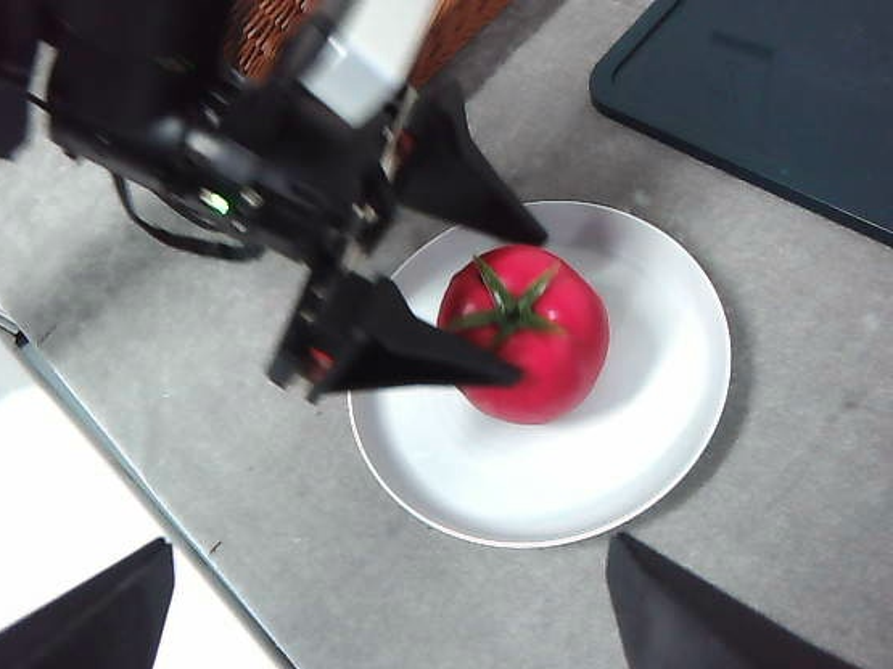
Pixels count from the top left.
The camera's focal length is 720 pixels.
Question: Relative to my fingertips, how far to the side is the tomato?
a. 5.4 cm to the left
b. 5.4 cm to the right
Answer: b

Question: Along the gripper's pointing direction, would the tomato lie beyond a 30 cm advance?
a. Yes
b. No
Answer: b

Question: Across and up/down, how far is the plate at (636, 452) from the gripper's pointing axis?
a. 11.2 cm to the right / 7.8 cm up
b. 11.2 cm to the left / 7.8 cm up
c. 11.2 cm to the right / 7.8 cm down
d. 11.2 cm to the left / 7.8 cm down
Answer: c

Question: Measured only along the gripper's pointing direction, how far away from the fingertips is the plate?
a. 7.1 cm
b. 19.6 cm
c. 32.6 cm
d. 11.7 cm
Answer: b

